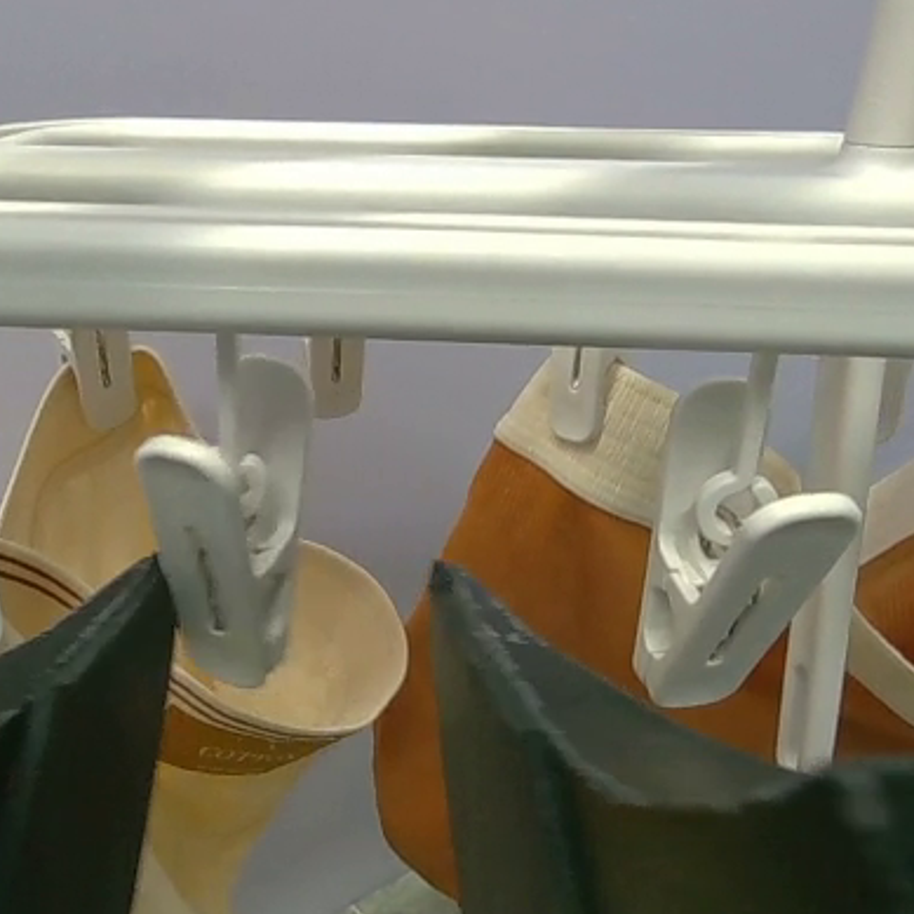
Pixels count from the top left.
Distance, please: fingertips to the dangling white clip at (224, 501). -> 3.5 cm
